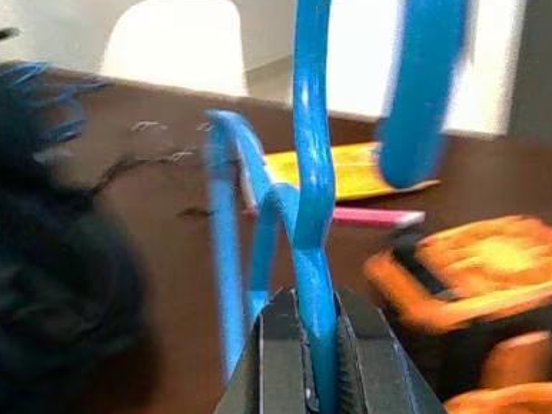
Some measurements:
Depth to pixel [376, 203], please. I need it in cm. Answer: 46.3 cm
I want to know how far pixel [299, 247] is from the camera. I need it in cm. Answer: 9.6 cm
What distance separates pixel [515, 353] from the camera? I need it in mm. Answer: 222 mm
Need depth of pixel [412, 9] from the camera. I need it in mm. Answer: 64 mm
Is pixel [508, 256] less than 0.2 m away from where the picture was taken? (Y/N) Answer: N
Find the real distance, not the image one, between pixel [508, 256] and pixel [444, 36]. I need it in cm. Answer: 20.2 cm
